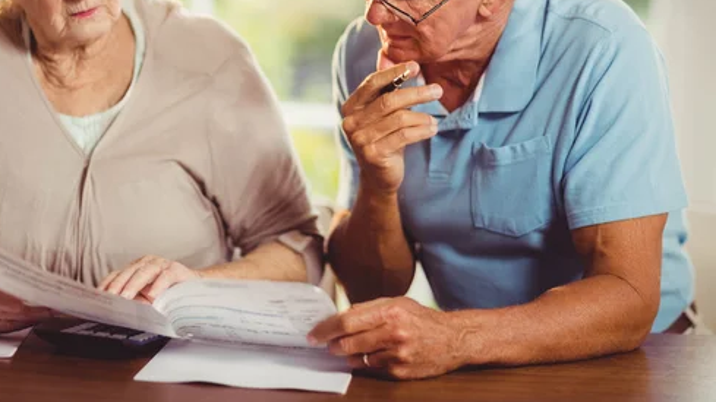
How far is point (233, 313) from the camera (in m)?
1.913
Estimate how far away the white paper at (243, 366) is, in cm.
185.8
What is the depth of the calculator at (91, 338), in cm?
189.0
